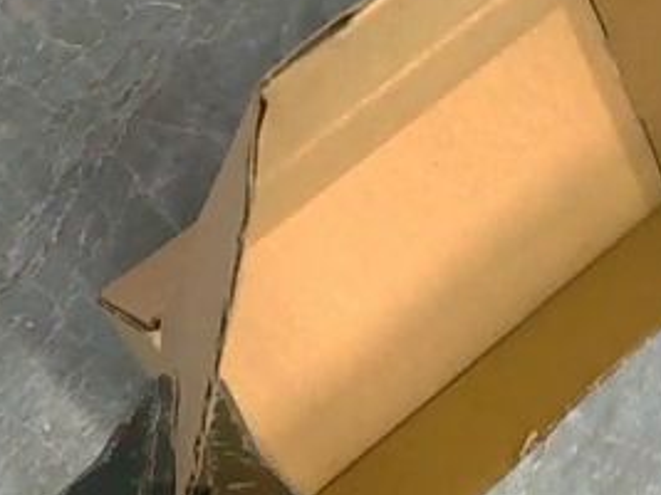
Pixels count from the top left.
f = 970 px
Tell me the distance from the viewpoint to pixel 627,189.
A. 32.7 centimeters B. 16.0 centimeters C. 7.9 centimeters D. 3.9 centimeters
A

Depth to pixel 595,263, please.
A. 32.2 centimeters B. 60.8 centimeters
A

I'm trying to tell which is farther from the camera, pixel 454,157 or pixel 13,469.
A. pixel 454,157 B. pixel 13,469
A

